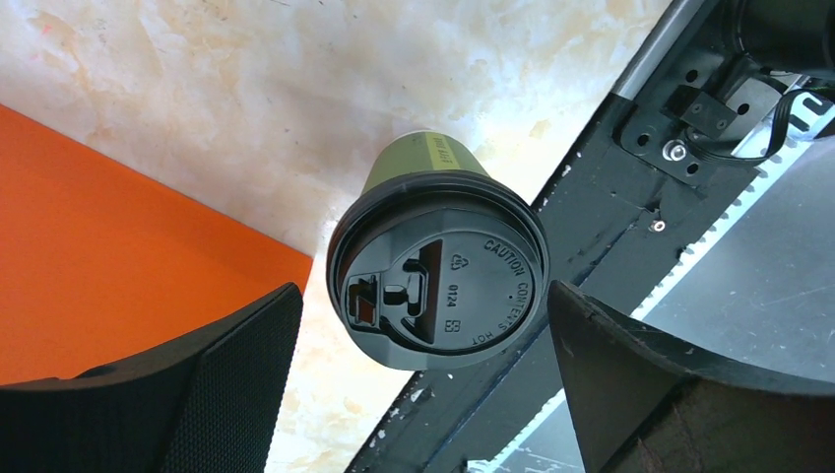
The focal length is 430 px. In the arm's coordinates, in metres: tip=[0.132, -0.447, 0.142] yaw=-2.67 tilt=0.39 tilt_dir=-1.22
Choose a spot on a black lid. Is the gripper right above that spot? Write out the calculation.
Black lid: at (439, 258)
Where the gripper would land: (424, 291)
Gap right in the picture ≈ 0.006 m
Gap up in the picture ≈ 0.014 m
Picture right, in the arm's axes = (cos(yaw), sin(yaw)) = (cos(-2.67), sin(-2.67)) = (-0.891, -0.454)
Picture up, in the arm's axes = (-sin(yaw), cos(yaw)) = (0.454, -0.891)
Move = gap right · picture right + gap up · picture up = 0.006 · (-0.891, -0.454) + 0.014 · (0.454, -0.891) = (0.001, -0.015) m
Goal = tip + move = (0.132, -0.447) + (0.001, -0.015) = (0.133, -0.462) m
Distance to move = √(0.001² + (-0.015)²) = 0.015 m
Lined up (within 0.02 m)? 0.015 < 0.02, so yes
